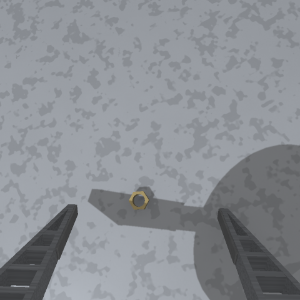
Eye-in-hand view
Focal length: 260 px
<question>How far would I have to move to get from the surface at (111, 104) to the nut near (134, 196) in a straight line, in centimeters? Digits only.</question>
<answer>5.9</answer>
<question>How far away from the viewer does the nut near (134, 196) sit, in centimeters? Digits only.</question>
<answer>14.6</answer>
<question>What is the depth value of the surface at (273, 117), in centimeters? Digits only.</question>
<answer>15.2</answer>
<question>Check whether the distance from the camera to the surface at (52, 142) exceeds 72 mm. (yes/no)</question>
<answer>Yes</answer>
